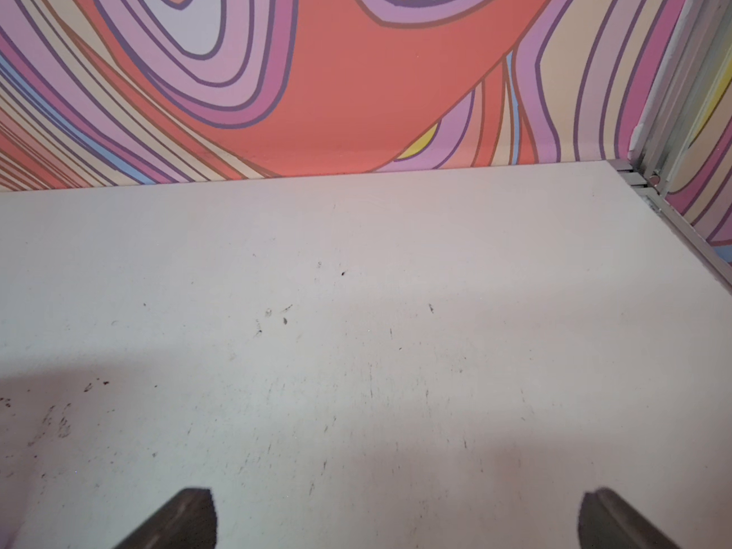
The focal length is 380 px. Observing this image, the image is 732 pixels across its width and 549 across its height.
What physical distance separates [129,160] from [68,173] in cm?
7.1

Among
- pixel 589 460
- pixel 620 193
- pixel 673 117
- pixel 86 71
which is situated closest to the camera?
pixel 589 460

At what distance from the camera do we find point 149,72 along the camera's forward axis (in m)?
0.387

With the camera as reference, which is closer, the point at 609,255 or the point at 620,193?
the point at 609,255

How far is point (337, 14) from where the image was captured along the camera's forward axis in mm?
352

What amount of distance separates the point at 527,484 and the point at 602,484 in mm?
35

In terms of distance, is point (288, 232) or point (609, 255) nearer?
point (609, 255)

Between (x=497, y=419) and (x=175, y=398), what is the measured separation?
18.0 centimetres

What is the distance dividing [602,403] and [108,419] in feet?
0.887

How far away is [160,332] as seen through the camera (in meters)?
0.262

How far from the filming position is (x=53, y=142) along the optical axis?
0.429m

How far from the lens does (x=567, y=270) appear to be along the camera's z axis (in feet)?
0.884

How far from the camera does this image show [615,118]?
1.263 feet

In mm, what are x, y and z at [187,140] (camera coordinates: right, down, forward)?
(-182, -128, 420)

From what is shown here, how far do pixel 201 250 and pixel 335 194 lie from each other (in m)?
0.125

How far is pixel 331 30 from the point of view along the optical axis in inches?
14.14

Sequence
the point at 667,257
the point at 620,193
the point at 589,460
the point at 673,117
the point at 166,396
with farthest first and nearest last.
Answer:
1. the point at 673,117
2. the point at 620,193
3. the point at 667,257
4. the point at 166,396
5. the point at 589,460

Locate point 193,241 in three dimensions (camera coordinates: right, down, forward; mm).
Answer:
(-143, -25, 335)

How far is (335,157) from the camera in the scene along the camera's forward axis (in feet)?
1.400

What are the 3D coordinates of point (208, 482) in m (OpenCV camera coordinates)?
(-0.075, 0.094, 0.185)

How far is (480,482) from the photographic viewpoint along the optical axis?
0.556ft

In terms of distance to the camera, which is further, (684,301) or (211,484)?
(684,301)

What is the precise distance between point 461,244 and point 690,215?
0.266 metres
